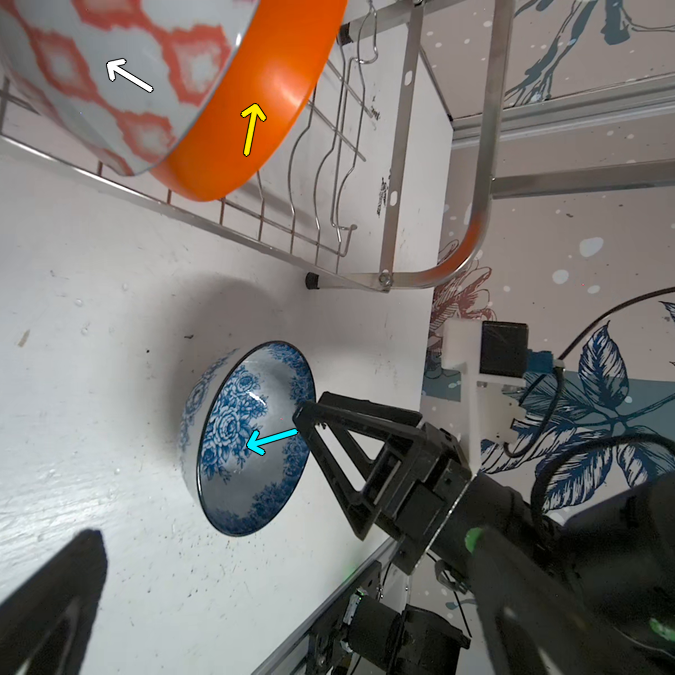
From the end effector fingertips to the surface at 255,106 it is 11cm.
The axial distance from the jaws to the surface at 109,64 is 4cm.
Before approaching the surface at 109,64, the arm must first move 4cm left and 10cm up.
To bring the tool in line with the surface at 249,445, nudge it left.
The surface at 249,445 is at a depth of 30cm.
